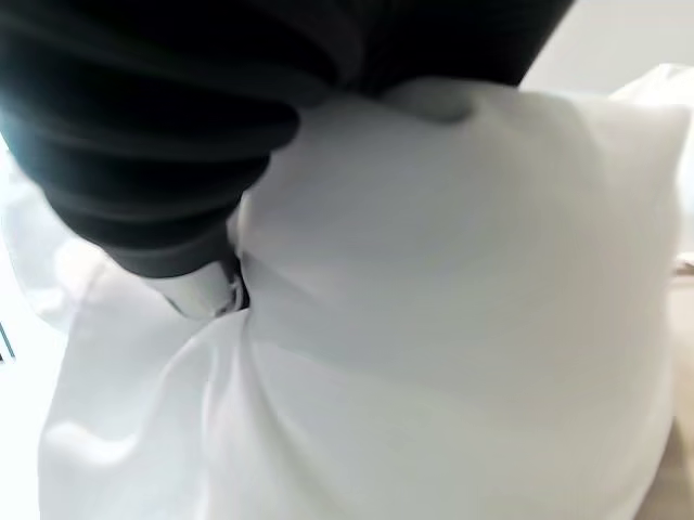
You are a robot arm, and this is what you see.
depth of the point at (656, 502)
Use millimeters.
Looks like 168 millimeters.
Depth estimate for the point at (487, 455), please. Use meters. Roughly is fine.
Approximately 0.10 meters.
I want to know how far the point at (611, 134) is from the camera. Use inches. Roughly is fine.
4 inches.
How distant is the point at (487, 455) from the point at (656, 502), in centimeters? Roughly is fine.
Just about 15 centimeters.
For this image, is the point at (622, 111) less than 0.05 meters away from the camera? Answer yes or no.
No.
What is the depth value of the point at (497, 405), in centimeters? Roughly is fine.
Close to 9 centimeters.
